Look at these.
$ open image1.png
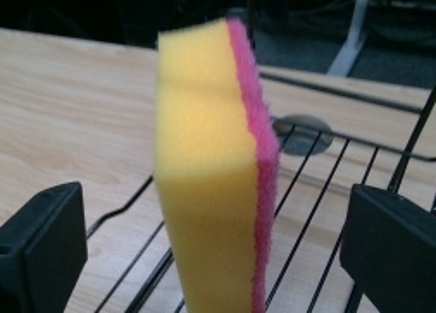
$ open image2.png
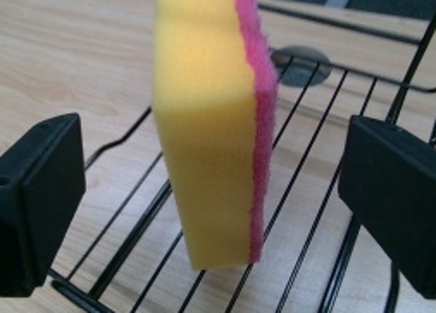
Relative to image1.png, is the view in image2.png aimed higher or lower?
lower

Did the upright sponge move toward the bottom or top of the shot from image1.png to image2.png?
top

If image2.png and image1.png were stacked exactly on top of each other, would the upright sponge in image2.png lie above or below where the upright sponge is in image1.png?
above

